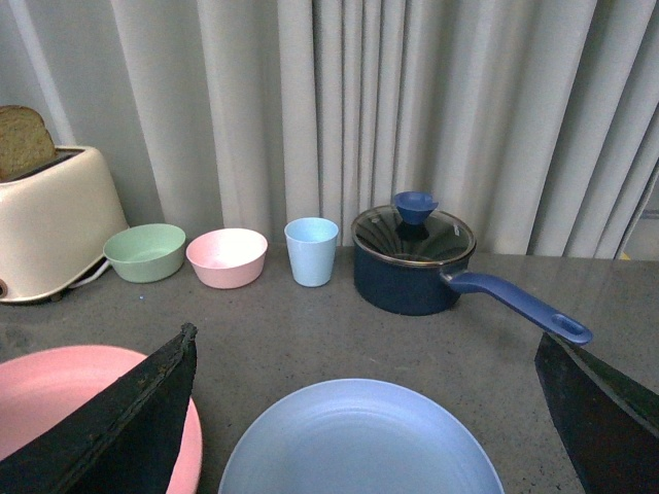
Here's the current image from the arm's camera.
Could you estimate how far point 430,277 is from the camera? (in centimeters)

Around 50.4 cm

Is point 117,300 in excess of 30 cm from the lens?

Yep

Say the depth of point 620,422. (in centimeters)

Around 7.5 cm

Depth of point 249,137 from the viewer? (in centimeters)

Around 61.2 cm

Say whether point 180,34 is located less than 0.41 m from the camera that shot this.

Nope

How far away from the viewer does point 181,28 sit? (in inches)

Around 22.4 in

